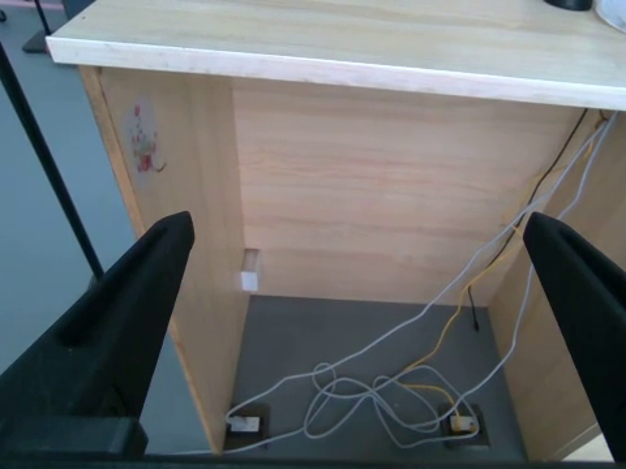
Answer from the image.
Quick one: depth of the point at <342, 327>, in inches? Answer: 51.0 inches.
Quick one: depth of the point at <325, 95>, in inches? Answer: 35.1 inches.
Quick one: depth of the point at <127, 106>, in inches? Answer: 17.1 inches.
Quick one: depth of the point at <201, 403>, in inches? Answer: 32.3 inches.
